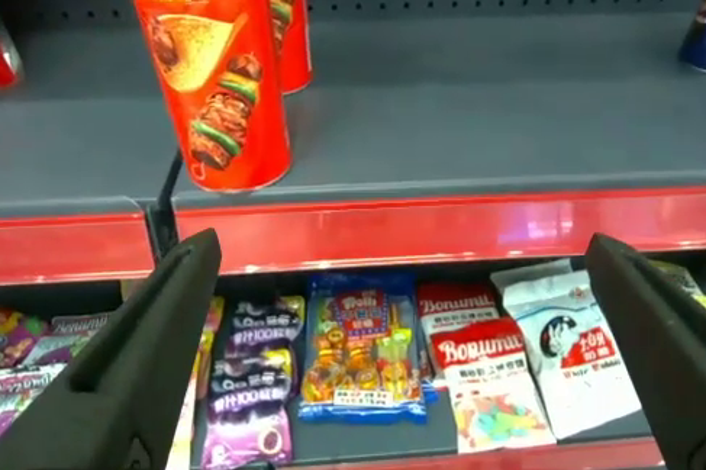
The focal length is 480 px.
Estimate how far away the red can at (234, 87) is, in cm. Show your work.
True size ~ 6.0 cm
Opposite edges: (165, 100), (278, 80)
Apparent size = sqrt((278 - 165)**2 + (100 - 80)**2) = 115 px
Depth = focal length * true size / apparent size = 480 * 6.0 / 115 = 25.0 cm
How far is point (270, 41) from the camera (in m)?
0.245
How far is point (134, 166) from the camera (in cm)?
30.4
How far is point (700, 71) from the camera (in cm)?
40.3
